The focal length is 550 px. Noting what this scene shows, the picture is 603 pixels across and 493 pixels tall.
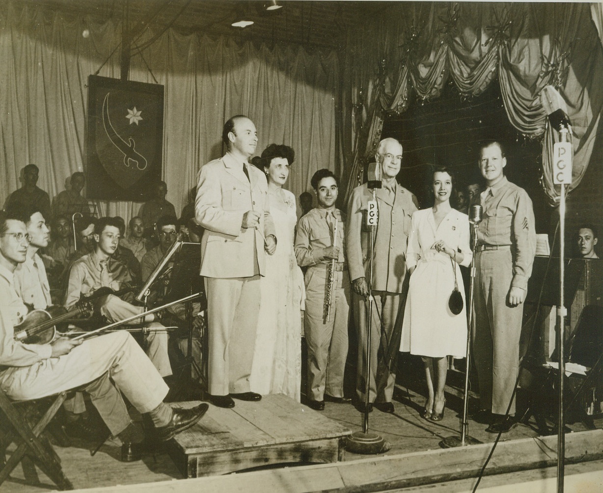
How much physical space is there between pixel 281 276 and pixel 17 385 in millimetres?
1902

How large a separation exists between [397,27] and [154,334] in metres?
3.38

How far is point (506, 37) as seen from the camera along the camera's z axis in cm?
405

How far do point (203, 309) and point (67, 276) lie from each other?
106 centimetres

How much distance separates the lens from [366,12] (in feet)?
17.1

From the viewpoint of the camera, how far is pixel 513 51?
4039mm

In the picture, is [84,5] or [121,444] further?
[84,5]

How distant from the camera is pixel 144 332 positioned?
4.00 meters

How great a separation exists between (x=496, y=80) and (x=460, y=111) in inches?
16.5

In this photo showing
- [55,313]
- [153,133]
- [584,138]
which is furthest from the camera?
[153,133]

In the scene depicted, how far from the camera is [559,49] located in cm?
387

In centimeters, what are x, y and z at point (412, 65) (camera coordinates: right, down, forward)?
(97, -159, 482)

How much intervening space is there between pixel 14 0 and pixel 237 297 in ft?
11.7

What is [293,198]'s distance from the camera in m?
4.30

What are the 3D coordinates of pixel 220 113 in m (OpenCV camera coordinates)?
(-0.98, -1.62, 6.66)

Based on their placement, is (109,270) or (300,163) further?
(300,163)

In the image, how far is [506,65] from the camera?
13.4 ft

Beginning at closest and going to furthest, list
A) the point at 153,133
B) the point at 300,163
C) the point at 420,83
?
the point at 420,83 < the point at 153,133 < the point at 300,163

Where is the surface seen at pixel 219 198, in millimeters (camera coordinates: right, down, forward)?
(-539, -314, 3586)

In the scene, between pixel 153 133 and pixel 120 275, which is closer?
pixel 120 275

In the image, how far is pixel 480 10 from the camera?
4.14 meters

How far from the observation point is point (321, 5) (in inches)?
214

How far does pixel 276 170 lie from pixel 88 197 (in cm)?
230
